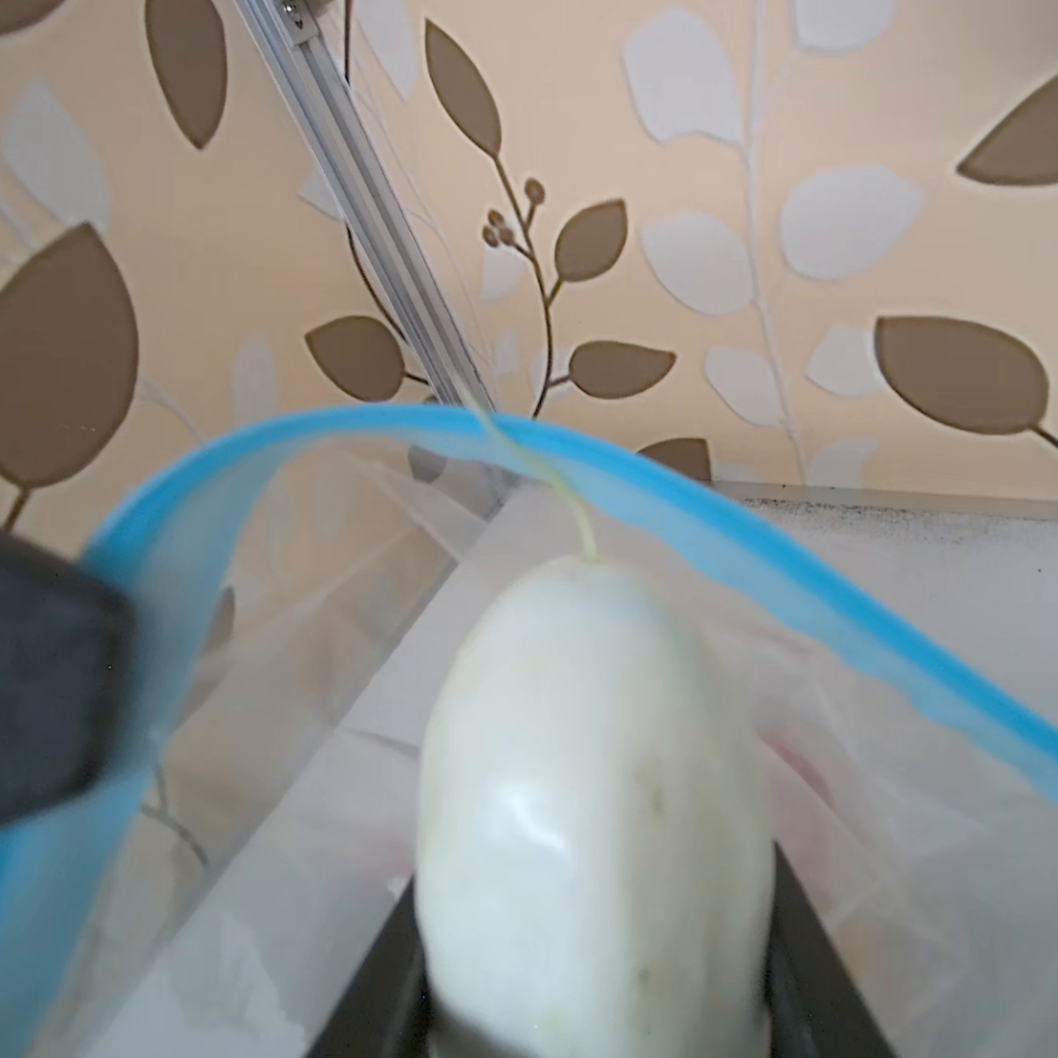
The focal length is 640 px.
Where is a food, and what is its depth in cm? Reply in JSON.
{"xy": [593, 807], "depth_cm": 6.8}
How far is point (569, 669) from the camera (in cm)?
7.6
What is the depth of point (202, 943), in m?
0.394
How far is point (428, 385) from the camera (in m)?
0.636
